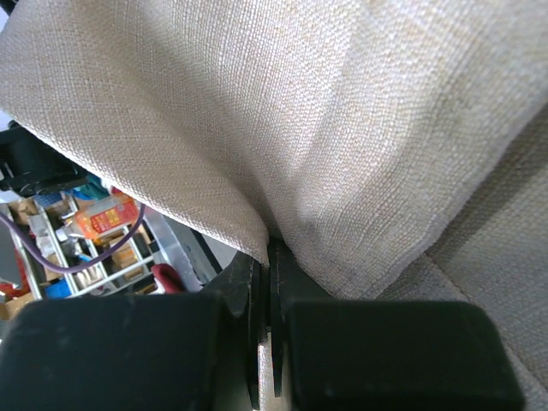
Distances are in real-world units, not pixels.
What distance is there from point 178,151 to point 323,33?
0.061m

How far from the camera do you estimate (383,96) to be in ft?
0.230

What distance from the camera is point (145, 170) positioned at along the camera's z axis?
0.106m

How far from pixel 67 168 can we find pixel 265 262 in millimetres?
406

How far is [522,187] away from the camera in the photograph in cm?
5.6

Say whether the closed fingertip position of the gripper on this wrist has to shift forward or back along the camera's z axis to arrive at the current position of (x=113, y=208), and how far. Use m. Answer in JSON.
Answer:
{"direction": "forward", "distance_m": 0.713}

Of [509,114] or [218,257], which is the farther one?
[218,257]

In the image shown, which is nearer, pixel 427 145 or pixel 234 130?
pixel 427 145

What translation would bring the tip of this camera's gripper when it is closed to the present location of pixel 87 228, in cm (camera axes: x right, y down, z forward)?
(-46.6, 4.0, 68.3)

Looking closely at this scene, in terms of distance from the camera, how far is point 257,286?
0.091 metres

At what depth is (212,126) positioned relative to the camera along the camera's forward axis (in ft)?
0.391

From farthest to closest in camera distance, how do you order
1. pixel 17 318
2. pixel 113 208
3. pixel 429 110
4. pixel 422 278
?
pixel 113 208 > pixel 422 278 > pixel 429 110 > pixel 17 318

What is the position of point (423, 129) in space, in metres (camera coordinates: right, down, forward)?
(0.029, -0.015, 0.065)

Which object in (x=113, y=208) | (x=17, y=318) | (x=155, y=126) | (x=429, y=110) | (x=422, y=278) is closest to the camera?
(x=17, y=318)

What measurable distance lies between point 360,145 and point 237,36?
0.048m

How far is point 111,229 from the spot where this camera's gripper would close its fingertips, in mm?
825

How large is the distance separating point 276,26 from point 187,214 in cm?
6.1

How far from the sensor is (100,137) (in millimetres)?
101

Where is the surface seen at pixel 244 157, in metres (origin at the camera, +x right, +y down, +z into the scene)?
(-0.011, -0.018, 0.124)

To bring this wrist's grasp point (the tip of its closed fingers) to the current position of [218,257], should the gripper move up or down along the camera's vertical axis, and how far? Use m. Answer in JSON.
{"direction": "down", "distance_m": 0.030}

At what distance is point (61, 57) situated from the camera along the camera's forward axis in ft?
0.317

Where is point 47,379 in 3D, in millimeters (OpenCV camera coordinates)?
(-20, 15, 29)

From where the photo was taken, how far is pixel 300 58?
8.7 centimetres

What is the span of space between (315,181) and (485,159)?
0.165ft

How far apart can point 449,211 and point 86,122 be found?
10.0 centimetres

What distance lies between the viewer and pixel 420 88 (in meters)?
0.061

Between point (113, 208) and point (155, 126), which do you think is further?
point (113, 208)
